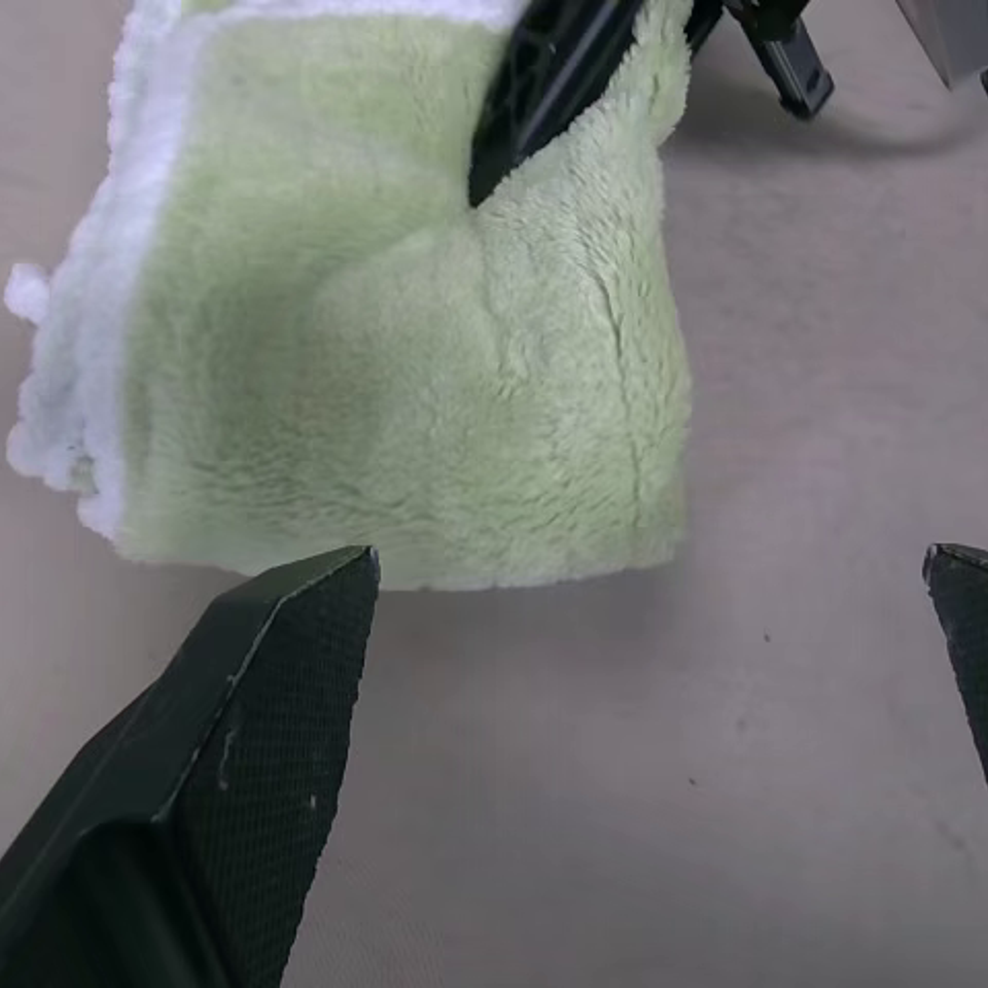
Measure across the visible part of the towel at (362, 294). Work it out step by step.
Physical span ≈ 12.8 cm
Endpoints: (7, 294), (669, 294)
Apparent span = 669 - 7 = 662 px
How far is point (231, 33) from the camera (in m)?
0.160
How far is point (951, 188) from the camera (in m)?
0.210
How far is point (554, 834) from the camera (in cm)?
13.6
